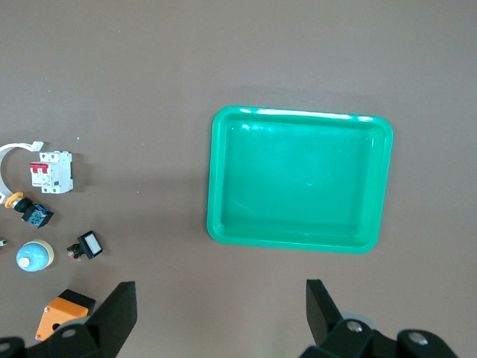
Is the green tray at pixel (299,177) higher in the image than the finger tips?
Yes

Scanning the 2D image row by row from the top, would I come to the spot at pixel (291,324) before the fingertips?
No

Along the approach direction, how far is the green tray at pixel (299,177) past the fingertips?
16.1 in

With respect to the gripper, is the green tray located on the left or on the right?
Right

